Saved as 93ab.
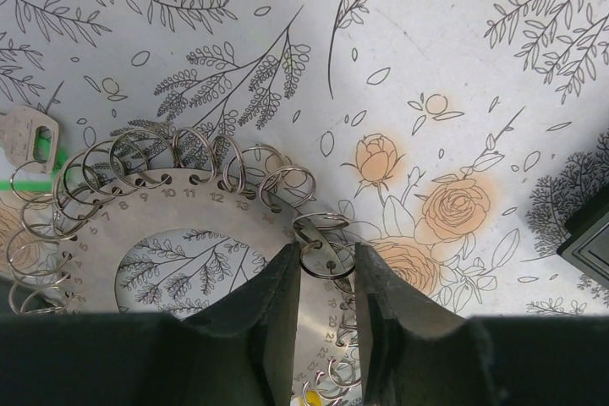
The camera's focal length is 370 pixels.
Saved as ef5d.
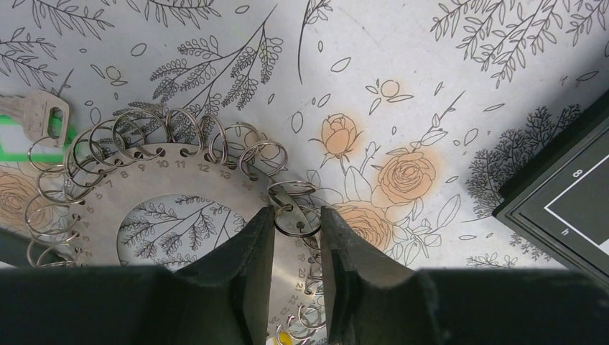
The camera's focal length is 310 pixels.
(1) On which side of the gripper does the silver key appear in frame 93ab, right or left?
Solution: Left.
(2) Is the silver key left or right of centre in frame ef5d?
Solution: Left.
